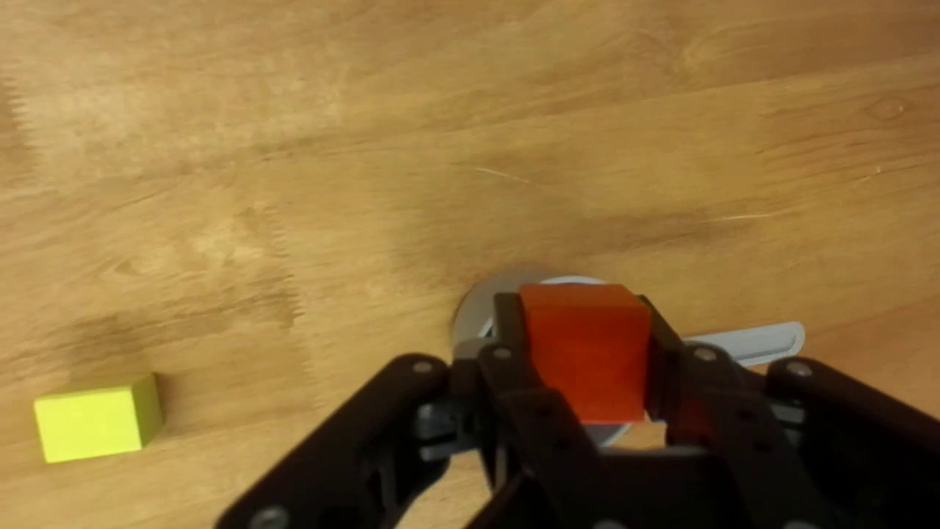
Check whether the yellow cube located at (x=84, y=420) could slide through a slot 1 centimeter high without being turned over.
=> no
